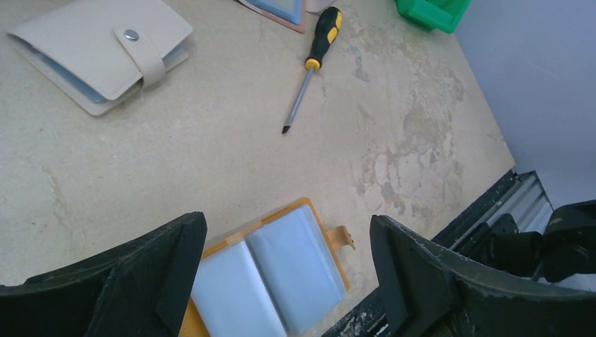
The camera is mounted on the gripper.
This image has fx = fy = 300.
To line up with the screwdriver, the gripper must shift right.
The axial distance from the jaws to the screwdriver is 31.2 centimetres.
